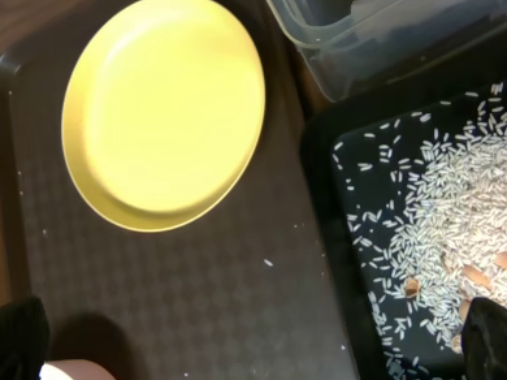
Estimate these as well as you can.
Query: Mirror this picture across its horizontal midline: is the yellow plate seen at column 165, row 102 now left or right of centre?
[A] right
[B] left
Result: B
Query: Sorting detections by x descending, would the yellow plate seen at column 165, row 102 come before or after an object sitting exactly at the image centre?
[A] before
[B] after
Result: B
